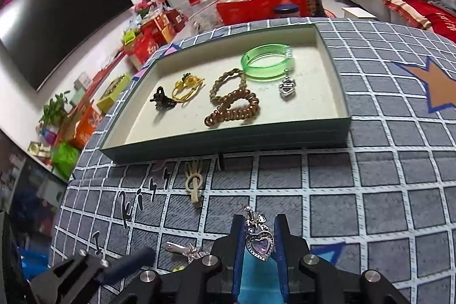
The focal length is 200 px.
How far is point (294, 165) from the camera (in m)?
0.174
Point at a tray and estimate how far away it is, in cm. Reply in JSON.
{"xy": [263, 133], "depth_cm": 16.6}
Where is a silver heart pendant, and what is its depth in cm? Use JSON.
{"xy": [261, 245], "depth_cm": 12.2}
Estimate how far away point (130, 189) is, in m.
0.205
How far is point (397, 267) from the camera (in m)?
0.112
